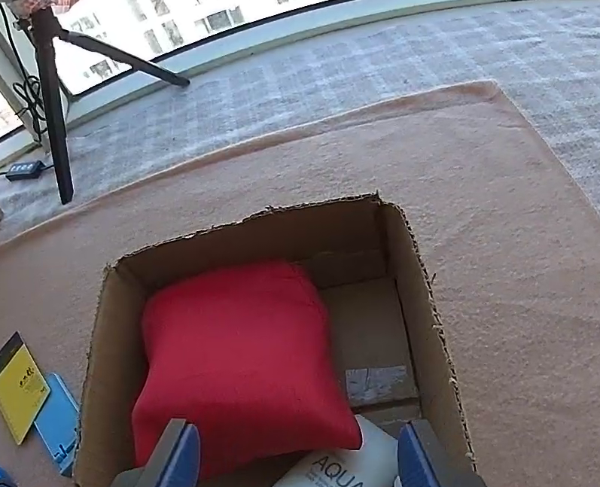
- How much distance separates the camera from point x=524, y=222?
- That's 0.282 m.
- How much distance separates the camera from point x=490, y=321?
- That's 0.246 m.
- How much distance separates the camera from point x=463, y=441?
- That's 0.153 m.
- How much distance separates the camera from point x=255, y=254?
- That's 0.262 m.
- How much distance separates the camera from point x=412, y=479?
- That's 0.095 m.
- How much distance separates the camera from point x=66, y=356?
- That's 0.308 m.
